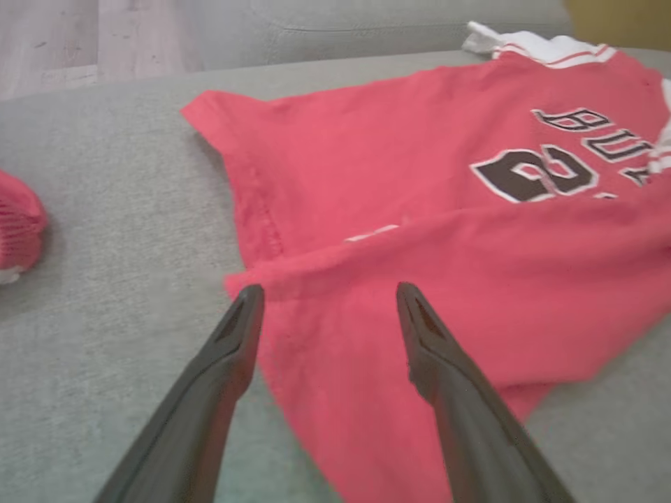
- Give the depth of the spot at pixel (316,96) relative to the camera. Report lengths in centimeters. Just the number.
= 22.7
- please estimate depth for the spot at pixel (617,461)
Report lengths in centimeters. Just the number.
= 12.8
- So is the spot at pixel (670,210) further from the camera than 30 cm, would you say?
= Nope
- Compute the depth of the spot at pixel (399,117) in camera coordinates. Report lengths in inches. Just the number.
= 8.8
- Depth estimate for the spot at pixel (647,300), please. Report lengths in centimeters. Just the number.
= 16.0
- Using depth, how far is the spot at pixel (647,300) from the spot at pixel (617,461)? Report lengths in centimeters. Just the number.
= 7.8
